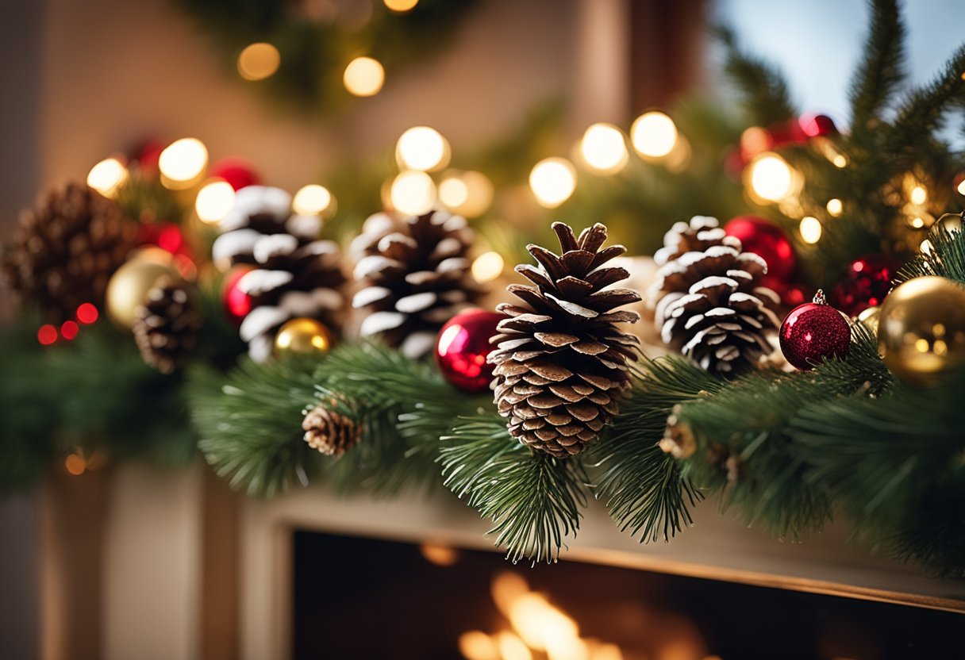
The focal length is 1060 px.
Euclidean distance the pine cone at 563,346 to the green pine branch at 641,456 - 6.6 centimeters
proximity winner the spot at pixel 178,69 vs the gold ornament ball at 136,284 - the gold ornament ball at 136,284
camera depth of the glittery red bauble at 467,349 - 52.9 centimeters
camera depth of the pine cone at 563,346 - 47.9 centimeters
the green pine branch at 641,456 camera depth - 49.5 centimeters
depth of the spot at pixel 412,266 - 59.5 centimeters
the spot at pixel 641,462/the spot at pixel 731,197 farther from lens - the spot at pixel 731,197
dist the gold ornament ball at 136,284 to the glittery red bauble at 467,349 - 25.6 centimeters
